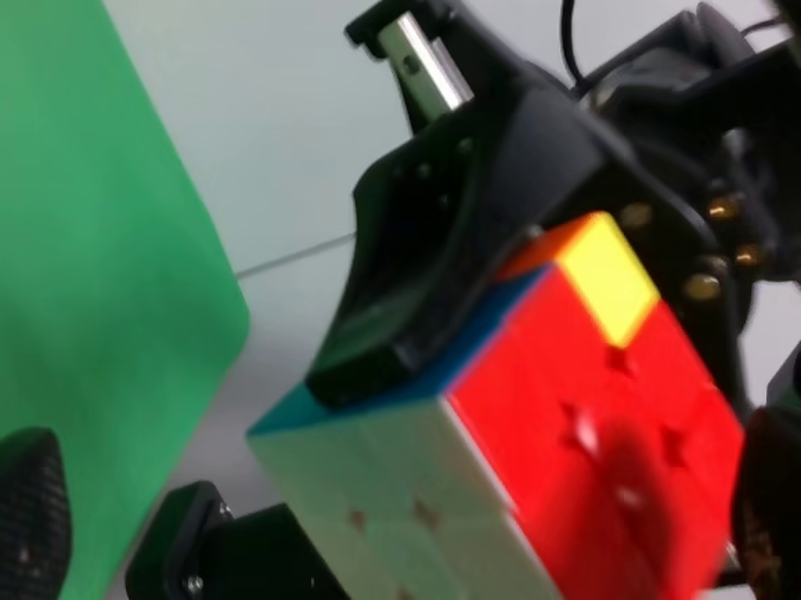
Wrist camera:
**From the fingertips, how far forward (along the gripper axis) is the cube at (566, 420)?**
About 12mm.

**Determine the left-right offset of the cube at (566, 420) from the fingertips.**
29mm to the right.

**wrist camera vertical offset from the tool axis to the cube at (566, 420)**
2mm up.

